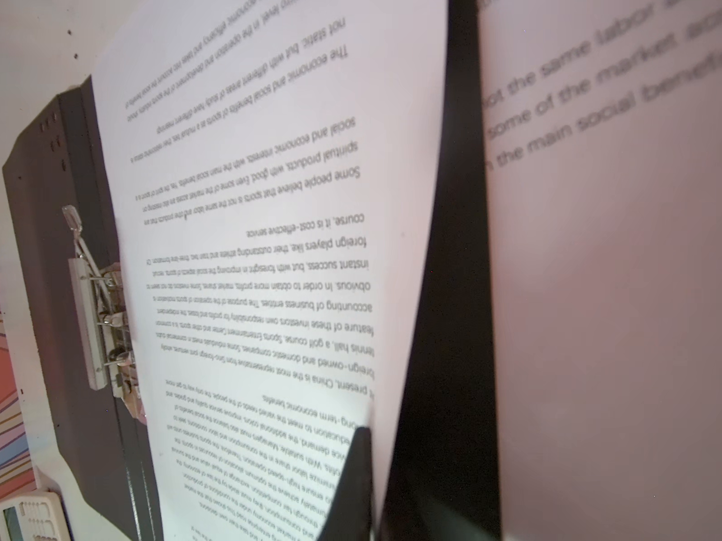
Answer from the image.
The z-distance from the camera to the grey calculator at (30, 515) is forty-two centimetres.
Of the two, the printed sheet at (256, 235) and the spot at pixel (155, 484), the one nearest the camera is the printed sheet at (256, 235).
The image puts the spot at pixel (636, 478) at a depth of six centimetres.
The spot at pixel (64, 401) is at a depth of thirty-one centimetres.
